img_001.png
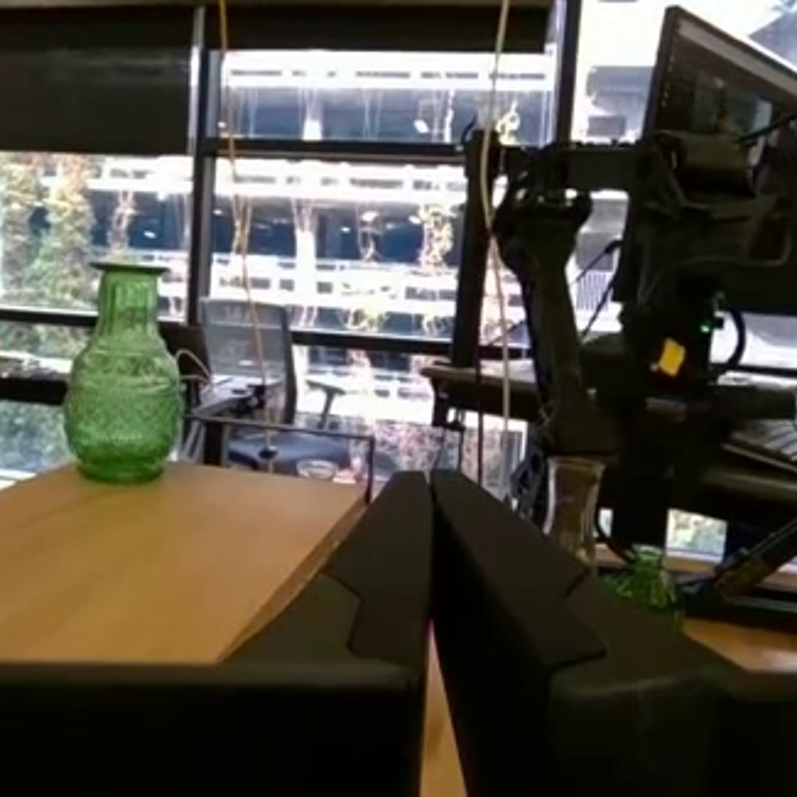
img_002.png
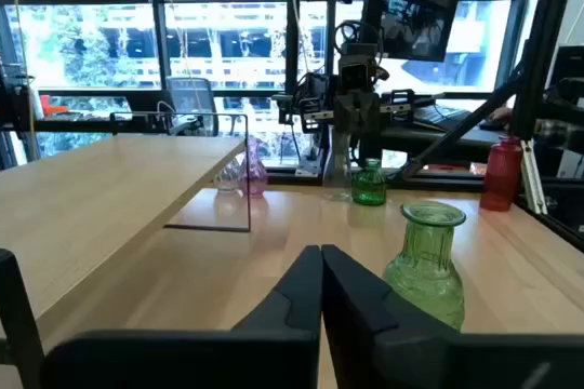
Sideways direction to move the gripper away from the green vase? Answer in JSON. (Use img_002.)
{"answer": "left"}
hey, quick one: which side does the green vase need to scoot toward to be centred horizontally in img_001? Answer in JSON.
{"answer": "right"}
